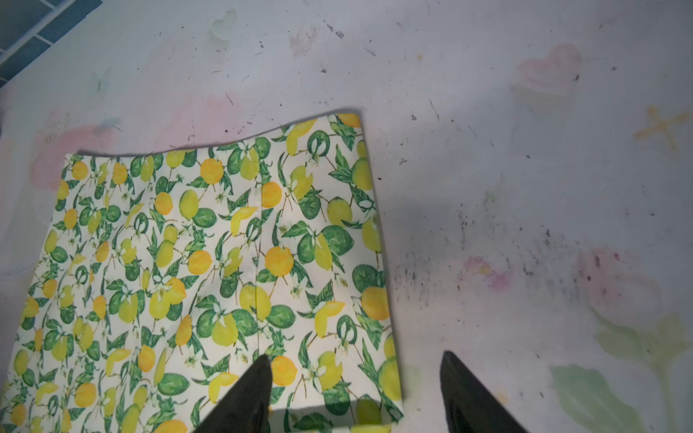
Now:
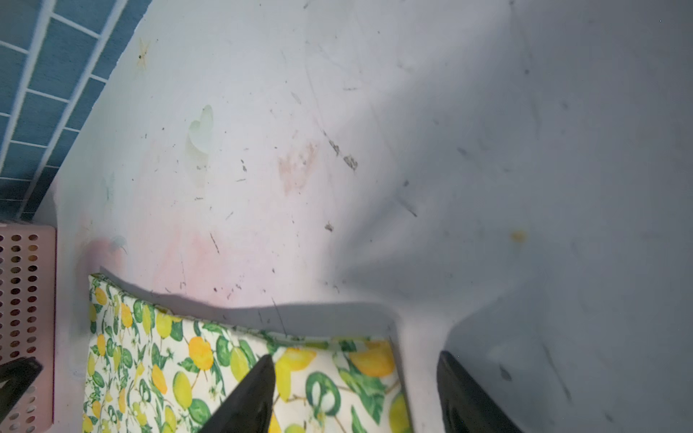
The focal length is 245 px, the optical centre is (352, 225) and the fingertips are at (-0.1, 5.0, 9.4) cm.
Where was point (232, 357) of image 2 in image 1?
[243, 163]
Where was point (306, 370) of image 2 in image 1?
[308, 132]
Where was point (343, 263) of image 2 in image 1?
[332, 88]
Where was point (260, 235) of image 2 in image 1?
[271, 85]
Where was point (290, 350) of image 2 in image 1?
[298, 124]
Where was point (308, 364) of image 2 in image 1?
[310, 128]
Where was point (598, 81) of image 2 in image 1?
out of view
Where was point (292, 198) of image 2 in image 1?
[299, 58]
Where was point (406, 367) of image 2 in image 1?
[366, 132]
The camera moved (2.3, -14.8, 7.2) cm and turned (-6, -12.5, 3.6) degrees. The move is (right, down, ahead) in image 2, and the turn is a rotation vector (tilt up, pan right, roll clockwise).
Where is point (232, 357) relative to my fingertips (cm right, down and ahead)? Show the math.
Same point in image 1: (243, 163)
Lens distortion: small
Corrected for the turn = (243, 163) rotated by (6, 12.5, -3.6) degrees = (296, 145)
Disparity in y = 145 - 357 = -212 px
Pixels from centre = 145 - 225 = -80 px
Depth = (focal length * move down - pixels from centre * move ahead) / disparity = (245 * (-14.8) - (-80) * 7.2) / (-212) = (-3626 - (-576)) / (-212) = -3050 / (-212) = 14.4 cm
Right of the camera ≈ -7.1 cm
Down from the camera ≈ 7.2 cm
Offset = (right, down, depth) - fingertips = (-7.1, 7.2, 14.4) - (-0.1, 5.0, 9.4) = (-7.0, 2.2, 5.0) cm
Between the fingers? no
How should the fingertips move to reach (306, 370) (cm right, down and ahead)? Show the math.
Same point in image 1: (308, 132)
Lens distortion: small
Corrected for the turn = (308, 132) rotated by (6, 12.5, -3.6) degrees = (354, 105)
Disparity in y = 105 - 370 = -265 px
Pixels from centre = 105 - 225 = -120 px
Depth = (focal length * move down - pixels from centre * move ahead) / disparity = (245 * (-14.8) - (-120) * 7.2) / (-265) = (-3626 - (-864)) / (-265) = -2762 / (-265) = 10.4 cm
Right of the camera ≈ -2.0 cm
Down from the camera ≈ 5.7 cm
Offset = (right, down, depth) - fingertips = (-2.0, 5.7, 10.4) - (-0.1, 5.0, 9.4) = (-1.9, 0.7, 1.0) cm
Between the fingers? maybe
